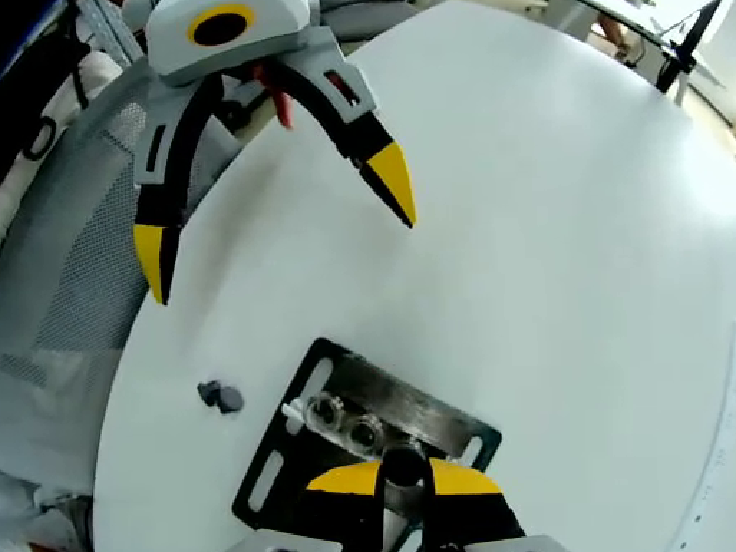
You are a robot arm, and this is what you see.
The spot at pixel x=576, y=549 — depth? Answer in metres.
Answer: 0.118 m
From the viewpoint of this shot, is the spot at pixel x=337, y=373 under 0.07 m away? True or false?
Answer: False
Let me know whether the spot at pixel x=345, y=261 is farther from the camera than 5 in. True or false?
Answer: True
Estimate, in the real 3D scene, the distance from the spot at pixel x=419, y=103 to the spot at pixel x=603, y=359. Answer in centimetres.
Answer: 28.6 cm
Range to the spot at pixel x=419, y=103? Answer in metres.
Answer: 0.273 m
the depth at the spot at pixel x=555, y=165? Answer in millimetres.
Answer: 234 mm
